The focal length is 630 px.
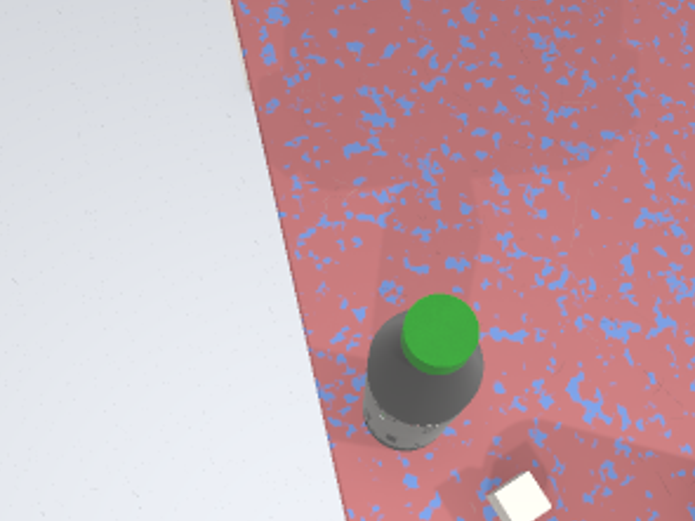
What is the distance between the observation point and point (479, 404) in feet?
1.286

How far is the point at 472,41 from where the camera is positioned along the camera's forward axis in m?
0.508

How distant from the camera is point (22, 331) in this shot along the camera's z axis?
1.362 meters

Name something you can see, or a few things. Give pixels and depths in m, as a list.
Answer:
- cube (519, 500): 0.342 m
- bottle (418, 390): 0.261 m

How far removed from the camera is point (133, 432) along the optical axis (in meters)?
1.276

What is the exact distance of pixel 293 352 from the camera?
1340mm

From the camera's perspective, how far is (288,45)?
1.647 ft
